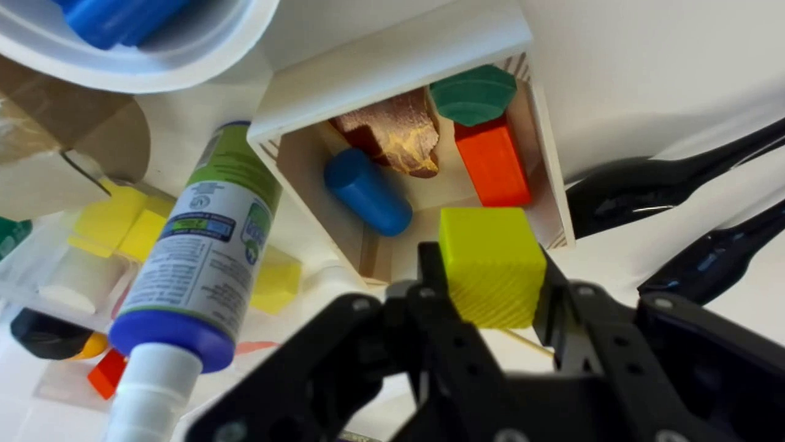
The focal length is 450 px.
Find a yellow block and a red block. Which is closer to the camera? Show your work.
Yellow block: pixel (490, 255), depth ≈ 14.4 cm
Red block: pixel (494, 161), depth ≈ 23.6 cm
Compare the depths: 14.4 < 23.6
Closer: yellow block
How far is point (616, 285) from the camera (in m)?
0.370
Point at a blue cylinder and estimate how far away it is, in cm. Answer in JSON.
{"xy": [368, 191], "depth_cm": 24.5}
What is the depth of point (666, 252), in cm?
33.8
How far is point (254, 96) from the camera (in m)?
0.248
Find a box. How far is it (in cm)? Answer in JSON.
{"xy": [393, 59], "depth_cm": 18.9}
